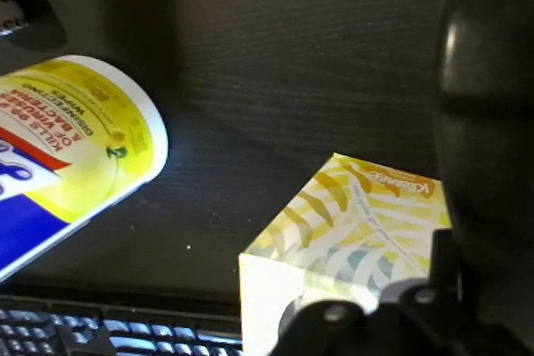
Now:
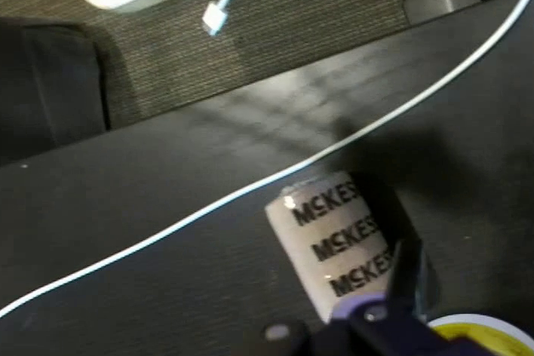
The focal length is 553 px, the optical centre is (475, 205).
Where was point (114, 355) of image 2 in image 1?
out of view
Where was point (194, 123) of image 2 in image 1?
out of view
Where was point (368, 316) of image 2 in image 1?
on the gripper
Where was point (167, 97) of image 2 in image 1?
out of view
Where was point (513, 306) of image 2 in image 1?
[123, 55]
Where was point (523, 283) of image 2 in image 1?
[127, 36]
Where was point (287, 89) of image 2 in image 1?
out of view
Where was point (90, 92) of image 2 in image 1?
out of view
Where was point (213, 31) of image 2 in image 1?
out of view
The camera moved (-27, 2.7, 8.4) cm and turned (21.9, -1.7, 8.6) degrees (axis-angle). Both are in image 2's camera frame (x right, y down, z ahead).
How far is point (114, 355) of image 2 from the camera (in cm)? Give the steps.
Same point in image 1: out of view, so can't triangulate
Estimated depth: about 38.9 cm
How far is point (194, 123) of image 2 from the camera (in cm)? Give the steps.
Same point in image 1: out of view, so can't triangulate
Estimated depth: about 34.9 cm
